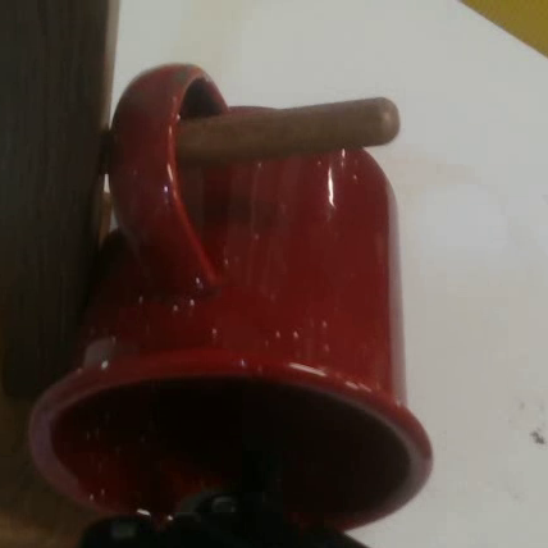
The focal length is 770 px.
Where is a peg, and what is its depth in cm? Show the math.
Position in the image: (284, 127)
Opposite edges: (177, 143), (398, 120)
Size in pixels = √((398 − 177)² + (143 − 120)²) = 222 px
True size ≈ 4.4 cm
Distance from the camera = focal length × true size ÷ size in pixels = 770 × 4.4 ÷ 222 = 15.3 cm
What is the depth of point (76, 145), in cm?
14.9
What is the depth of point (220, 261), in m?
0.172
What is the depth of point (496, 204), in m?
0.368
